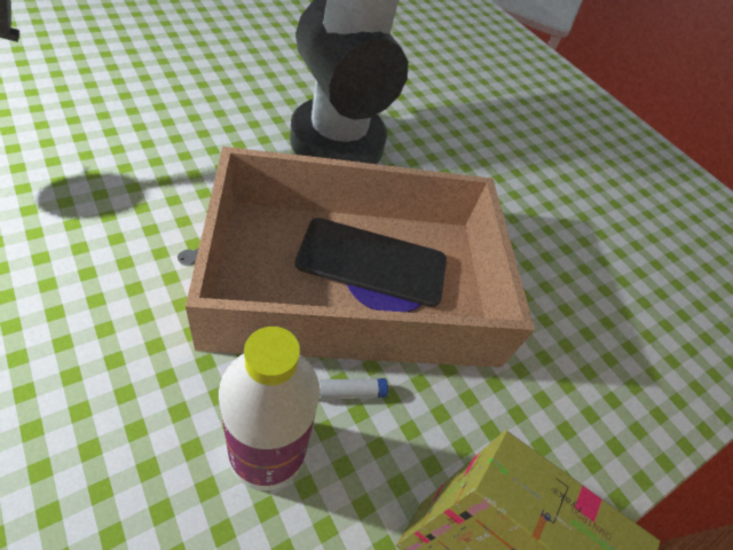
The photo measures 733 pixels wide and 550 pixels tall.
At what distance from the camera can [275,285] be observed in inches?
19.62

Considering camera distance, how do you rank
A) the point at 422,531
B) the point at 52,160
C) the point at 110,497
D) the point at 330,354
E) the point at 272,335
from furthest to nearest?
1. the point at 52,160
2. the point at 330,354
3. the point at 110,497
4. the point at 422,531
5. the point at 272,335

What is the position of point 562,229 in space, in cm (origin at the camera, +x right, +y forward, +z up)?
(25.8, 63.4, 5.9)

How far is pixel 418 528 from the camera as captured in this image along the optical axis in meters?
0.323

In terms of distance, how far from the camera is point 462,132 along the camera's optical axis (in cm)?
72.6

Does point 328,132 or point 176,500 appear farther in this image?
point 328,132

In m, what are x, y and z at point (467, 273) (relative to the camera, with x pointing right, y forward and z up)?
(0.117, 0.555, 0.002)

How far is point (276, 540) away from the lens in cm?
36.4

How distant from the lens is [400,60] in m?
0.526

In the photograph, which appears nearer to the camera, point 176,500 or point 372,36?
point 176,500

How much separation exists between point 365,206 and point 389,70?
152 millimetres

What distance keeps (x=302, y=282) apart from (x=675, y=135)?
2.331 metres

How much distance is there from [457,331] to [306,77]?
503 millimetres

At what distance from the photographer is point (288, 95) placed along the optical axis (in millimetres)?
705

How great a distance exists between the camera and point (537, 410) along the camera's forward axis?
0.468 metres

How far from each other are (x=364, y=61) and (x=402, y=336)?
29.1 cm

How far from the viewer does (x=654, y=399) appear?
50.0 centimetres
